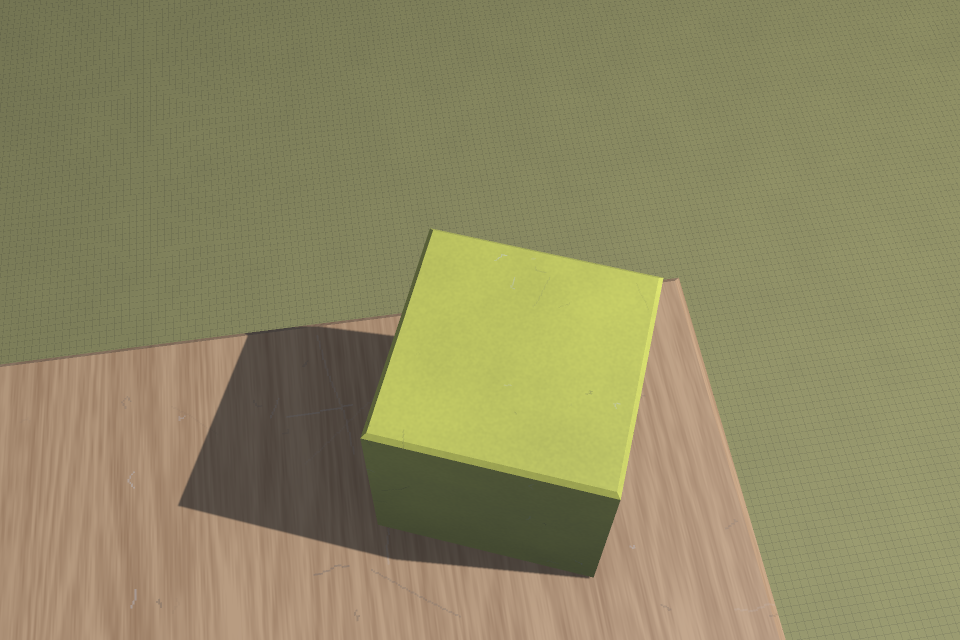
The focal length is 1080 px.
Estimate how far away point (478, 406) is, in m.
0.22
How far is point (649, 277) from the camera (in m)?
0.23
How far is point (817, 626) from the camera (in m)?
1.07
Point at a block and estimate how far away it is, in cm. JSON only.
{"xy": [510, 401], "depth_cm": 21.7}
